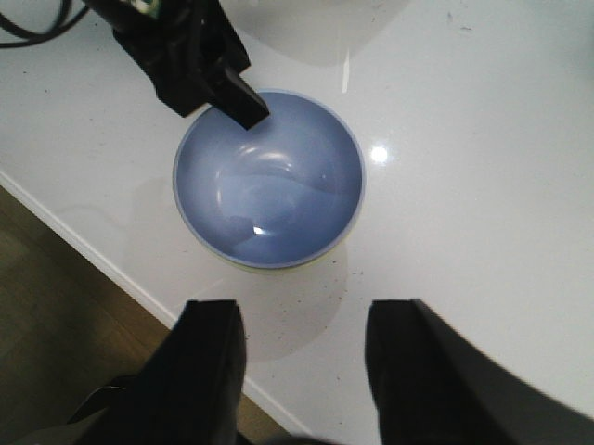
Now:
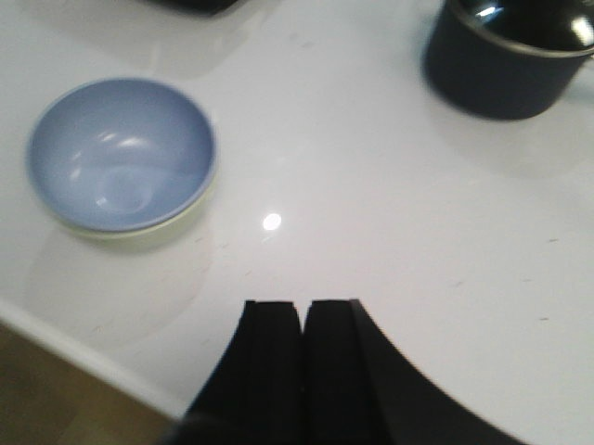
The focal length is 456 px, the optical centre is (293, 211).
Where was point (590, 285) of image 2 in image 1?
out of view
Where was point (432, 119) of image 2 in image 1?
out of view
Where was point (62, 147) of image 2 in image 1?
[209, 163]
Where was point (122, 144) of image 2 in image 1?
[262, 156]
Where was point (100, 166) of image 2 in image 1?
[242, 179]
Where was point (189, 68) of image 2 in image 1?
[331, 53]
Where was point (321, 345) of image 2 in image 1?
on the gripper
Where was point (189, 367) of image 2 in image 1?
[321, 405]
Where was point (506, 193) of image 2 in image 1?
out of view
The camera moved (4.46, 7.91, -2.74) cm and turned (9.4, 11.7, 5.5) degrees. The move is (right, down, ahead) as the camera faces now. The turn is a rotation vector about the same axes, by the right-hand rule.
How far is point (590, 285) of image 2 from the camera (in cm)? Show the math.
Same point in image 1: out of view, so can't triangulate
Depth by eye: about 39.4 cm
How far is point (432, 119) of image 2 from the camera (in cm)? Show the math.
Same point in image 1: out of view, so can't triangulate
Depth by eye: about 49.6 cm
